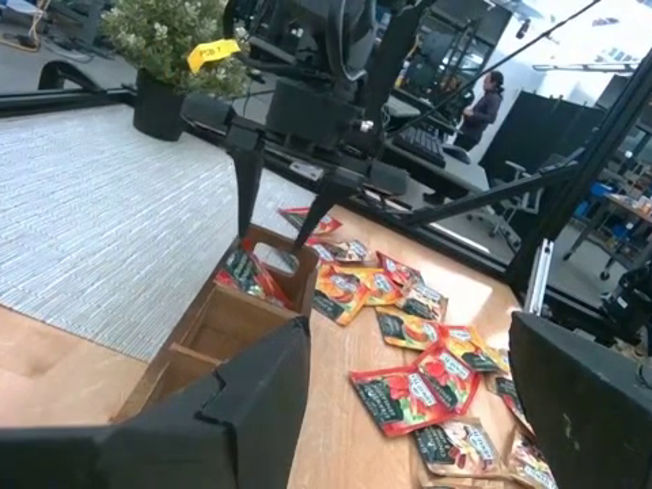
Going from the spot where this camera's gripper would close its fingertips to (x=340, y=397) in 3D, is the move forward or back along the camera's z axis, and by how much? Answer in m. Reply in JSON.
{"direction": "forward", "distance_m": 0.234}

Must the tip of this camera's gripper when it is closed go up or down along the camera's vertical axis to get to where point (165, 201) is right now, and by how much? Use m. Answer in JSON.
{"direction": "up", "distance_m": 0.067}

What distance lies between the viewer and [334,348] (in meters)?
0.394

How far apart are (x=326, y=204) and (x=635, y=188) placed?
483.5cm

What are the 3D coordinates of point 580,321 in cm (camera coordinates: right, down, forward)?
(47.5, 14.3, 77.6)

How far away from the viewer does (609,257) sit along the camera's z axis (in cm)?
391.8

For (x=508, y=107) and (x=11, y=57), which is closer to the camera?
(x=11, y=57)

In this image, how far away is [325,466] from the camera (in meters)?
0.281

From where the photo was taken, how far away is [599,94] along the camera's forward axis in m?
4.105

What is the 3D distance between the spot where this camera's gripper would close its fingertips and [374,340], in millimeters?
336

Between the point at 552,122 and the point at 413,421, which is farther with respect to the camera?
the point at 552,122

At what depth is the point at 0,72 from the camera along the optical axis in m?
2.923

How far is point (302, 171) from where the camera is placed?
0.751 m

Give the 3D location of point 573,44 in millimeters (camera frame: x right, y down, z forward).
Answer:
(2440, -1977, 4111)

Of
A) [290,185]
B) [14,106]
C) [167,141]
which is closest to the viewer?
[14,106]

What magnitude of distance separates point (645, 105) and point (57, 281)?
0.788 meters

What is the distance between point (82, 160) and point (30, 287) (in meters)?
0.232

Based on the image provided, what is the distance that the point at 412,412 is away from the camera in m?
0.349

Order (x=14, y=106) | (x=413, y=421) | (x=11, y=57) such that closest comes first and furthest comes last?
(x=413, y=421) < (x=14, y=106) < (x=11, y=57)

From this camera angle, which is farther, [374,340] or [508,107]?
[508,107]

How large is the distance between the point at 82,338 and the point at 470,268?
623 millimetres

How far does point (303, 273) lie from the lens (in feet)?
1.258

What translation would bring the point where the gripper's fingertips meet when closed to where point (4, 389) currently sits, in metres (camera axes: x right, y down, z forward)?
(-0.189, 0.057, 0.138)

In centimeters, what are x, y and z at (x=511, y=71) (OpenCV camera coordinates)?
(190.9, -178.4, 436.7)

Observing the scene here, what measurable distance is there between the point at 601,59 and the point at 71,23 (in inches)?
190.80

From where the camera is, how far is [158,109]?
632 millimetres

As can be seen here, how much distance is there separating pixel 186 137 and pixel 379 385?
1.708 ft
